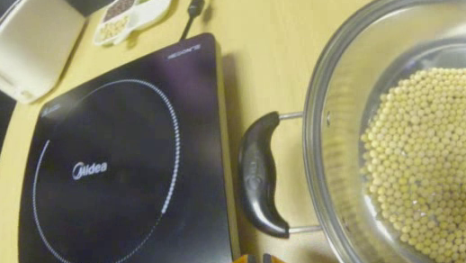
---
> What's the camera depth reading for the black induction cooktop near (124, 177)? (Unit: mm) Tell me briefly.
That's 224 mm.
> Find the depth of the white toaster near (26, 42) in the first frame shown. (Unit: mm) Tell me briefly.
I'd say 380 mm.
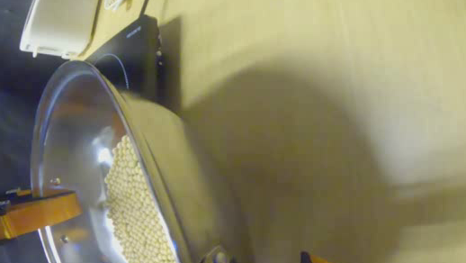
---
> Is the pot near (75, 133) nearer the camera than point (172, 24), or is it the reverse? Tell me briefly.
the pot near (75, 133)
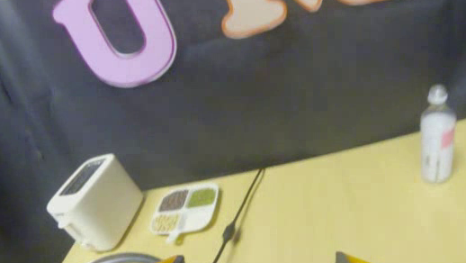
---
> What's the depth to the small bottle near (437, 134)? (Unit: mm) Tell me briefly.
375 mm or so.
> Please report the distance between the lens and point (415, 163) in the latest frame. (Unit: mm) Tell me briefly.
Looks like 499 mm.
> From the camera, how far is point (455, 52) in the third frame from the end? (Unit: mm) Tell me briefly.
Somewhere near 192 mm.
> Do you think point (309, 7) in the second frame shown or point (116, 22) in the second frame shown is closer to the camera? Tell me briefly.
Point (309, 7) in the second frame shown is nearer.
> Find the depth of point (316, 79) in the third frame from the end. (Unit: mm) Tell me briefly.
It's roughly 172 mm from the lens.
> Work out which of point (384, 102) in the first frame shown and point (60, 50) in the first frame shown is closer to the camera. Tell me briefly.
That would be point (384, 102) in the first frame shown.
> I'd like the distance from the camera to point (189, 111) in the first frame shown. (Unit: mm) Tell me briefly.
Approximately 231 mm.
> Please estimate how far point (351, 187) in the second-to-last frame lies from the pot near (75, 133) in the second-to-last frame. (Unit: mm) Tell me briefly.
~254 mm
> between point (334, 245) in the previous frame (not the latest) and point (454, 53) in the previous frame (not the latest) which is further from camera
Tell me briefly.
Point (334, 245) in the previous frame (not the latest) is further.
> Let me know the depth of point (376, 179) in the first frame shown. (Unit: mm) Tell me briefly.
Approximately 194 mm.
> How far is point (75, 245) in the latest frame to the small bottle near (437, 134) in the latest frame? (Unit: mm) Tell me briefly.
Straight line: 876 mm.
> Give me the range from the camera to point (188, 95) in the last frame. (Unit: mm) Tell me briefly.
About 594 mm.
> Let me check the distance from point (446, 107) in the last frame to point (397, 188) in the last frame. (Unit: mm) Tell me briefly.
I'd say 195 mm.
